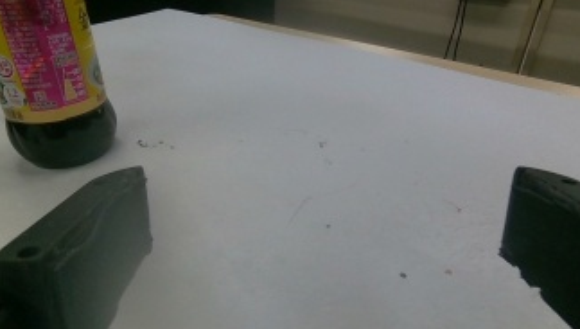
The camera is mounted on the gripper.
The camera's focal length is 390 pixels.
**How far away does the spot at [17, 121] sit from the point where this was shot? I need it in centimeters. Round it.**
24cm

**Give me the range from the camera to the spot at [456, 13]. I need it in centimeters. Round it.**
137cm

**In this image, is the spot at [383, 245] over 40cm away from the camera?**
Nope

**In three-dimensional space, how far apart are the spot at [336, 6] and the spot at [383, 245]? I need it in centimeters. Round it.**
157cm

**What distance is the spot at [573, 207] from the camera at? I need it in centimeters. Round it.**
7cm

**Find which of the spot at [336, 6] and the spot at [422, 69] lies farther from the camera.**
The spot at [336, 6]

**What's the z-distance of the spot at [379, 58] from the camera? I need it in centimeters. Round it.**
45cm

